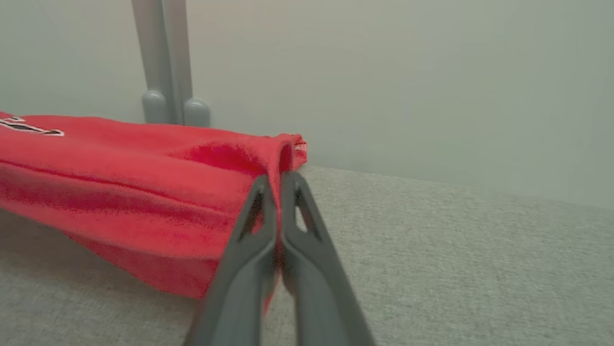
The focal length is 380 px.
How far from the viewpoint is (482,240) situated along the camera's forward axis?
26.1cm

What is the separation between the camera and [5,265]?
7.27 inches

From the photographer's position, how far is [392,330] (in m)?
0.20

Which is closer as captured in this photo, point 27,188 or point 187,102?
point 27,188

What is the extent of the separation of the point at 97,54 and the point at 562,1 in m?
0.61

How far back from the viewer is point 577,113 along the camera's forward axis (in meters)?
0.53

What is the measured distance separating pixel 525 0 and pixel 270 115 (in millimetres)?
347

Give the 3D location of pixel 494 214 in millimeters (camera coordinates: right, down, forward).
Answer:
(133, 29, 286)

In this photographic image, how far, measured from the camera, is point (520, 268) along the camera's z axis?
246 mm

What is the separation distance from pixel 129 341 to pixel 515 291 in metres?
0.21

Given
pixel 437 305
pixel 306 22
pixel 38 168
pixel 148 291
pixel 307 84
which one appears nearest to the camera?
pixel 38 168

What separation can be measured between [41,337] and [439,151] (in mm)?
544

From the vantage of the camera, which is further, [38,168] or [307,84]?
[307,84]

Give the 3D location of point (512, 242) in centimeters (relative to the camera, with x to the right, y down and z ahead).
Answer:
(13.4, 4.5, 26.5)

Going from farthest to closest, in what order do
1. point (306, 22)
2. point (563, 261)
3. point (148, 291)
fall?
point (306, 22)
point (563, 261)
point (148, 291)

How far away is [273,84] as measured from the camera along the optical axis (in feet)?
1.76

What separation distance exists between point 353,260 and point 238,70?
14.88 inches

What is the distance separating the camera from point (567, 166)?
58.9cm

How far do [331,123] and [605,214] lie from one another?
1.105 ft

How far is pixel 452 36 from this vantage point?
475 mm

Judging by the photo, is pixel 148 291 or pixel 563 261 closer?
pixel 148 291

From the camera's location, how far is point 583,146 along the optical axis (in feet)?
1.85

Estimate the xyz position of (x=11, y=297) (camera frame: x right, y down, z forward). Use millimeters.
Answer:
(-146, 62, 172)
